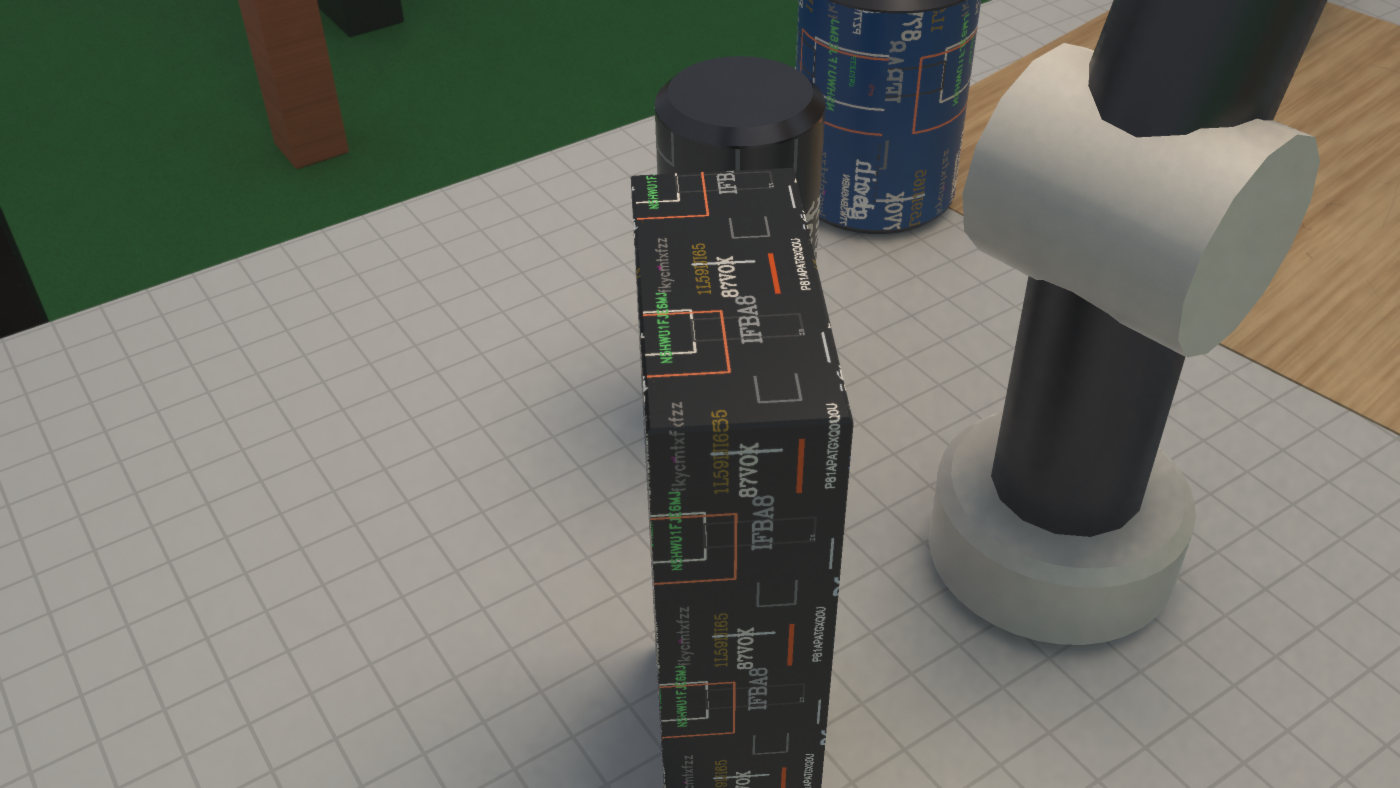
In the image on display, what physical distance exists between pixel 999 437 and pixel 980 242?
73mm

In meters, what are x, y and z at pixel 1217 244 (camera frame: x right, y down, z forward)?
(0.122, -0.035, 0.314)

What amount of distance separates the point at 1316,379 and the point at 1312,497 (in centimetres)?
6.5

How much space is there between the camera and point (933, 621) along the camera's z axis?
42.4 centimetres

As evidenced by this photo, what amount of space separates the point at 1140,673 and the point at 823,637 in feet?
0.559

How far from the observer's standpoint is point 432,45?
2237mm

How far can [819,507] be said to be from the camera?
0.255 meters

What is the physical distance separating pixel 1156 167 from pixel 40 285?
5.653 ft

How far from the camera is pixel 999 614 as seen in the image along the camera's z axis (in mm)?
413

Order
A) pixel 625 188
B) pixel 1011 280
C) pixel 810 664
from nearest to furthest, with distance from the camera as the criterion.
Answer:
pixel 810 664 → pixel 1011 280 → pixel 625 188

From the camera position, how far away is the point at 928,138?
1.813ft

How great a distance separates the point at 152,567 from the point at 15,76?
2.045 m

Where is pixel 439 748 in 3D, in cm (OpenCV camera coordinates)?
(-7.6, 10.4, 39.1)

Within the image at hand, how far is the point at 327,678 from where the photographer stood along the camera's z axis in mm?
410

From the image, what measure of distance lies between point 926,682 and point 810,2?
10.85 inches

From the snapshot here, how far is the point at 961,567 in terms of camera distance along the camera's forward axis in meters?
0.417

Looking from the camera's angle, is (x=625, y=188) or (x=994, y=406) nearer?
(x=994, y=406)

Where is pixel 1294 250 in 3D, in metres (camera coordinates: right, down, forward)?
(0.255, -0.062, 0.572)

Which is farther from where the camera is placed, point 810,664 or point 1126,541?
point 1126,541

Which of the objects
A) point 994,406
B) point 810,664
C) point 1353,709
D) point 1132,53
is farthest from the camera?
point 994,406

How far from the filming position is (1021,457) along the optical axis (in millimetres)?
398

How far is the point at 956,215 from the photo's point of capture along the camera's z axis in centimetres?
59.7

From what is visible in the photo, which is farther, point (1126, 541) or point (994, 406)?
point (994, 406)
